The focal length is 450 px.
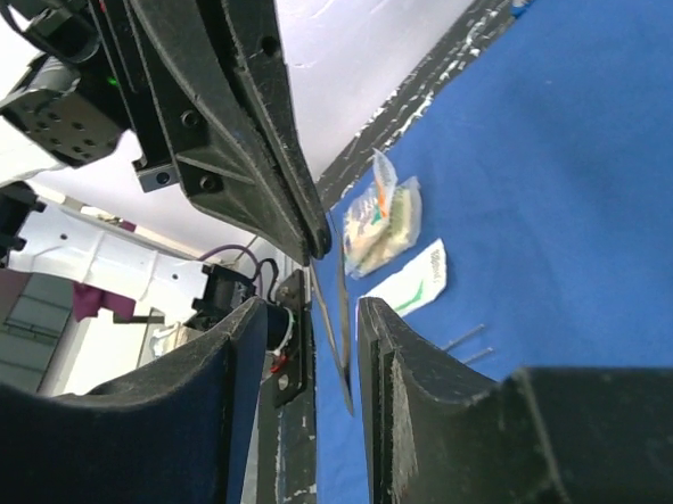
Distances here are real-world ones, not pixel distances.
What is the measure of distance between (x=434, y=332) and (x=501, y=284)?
74 mm

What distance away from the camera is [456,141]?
1.551ft

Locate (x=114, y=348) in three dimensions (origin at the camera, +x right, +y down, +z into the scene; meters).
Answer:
(-0.740, 0.323, 1.482)

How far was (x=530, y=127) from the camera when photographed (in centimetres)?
39.4

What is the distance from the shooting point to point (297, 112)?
2.345 feet

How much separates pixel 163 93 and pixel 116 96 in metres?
0.111

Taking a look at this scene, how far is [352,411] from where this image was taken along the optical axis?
15.58 inches

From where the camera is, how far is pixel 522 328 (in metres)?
0.322

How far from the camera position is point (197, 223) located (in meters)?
0.878

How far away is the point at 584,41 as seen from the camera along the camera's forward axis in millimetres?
382

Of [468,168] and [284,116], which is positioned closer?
[284,116]

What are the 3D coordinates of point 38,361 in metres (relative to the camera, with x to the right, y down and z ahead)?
(-1.342, 0.492, 1.990)

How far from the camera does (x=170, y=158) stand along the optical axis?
206mm

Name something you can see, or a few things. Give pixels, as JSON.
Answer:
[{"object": "forceps", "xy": [344, 331]}]

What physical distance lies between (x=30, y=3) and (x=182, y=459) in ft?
0.857

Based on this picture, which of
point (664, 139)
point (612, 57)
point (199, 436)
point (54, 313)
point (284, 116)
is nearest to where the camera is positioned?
point (199, 436)

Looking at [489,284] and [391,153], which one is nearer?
[489,284]

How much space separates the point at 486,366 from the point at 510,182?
160 millimetres
